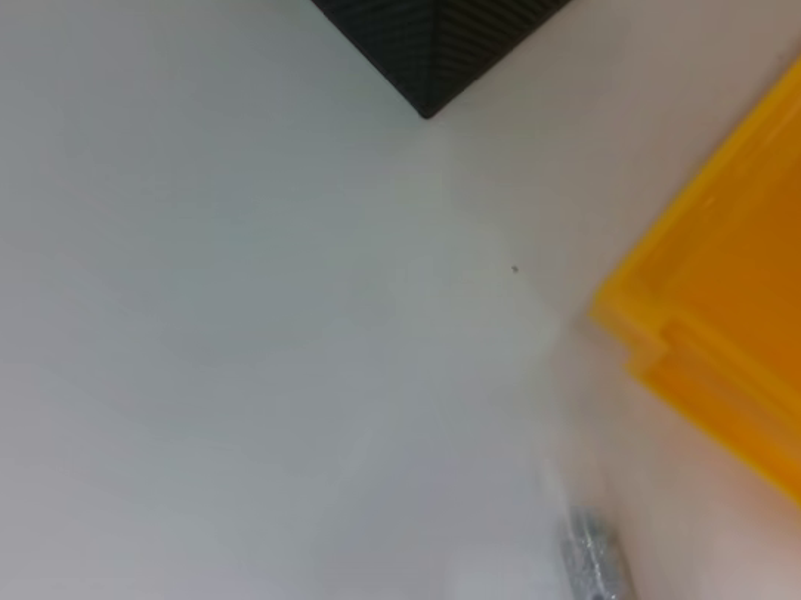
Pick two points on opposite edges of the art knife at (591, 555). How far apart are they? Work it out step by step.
Actual size ≈ 1.5 cm
Opposite edges: (562, 564), (621, 547)
Size in the image = √((621 - 562)² + (564 - 547)²) = 61 px
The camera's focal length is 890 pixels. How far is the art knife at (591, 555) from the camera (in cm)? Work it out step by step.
Depth = focal length · actual size / size in the image = 890 · 1.5 / 61 = 21.9 cm
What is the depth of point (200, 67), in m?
0.245
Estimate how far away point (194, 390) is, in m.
0.223
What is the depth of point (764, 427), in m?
0.185
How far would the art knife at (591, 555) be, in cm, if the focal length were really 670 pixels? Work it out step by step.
Depth = focal length · actual size / size in the image = 670 · 1.5 / 61 = 16.5 cm
